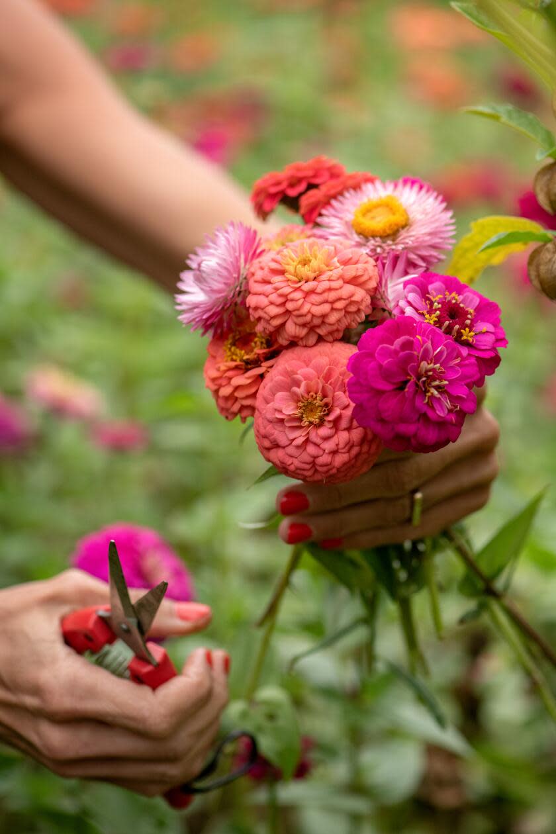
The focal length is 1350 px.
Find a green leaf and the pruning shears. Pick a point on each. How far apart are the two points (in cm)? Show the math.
Green leaf: at (503, 547), depth: about 77.0 cm
Pruning shears: at (139, 661), depth: about 70.6 cm
Gap across the image: about 20.8 cm
Depth gap = 77.0 - 70.6 = 6.4 cm
Distance = sqrt(gap across the image^2 + depth gap^2) = sqrt(20.8^2 + 6.4^2) = 21.8 cm
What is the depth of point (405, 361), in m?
0.586
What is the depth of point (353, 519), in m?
0.680
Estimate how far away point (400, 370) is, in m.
0.586
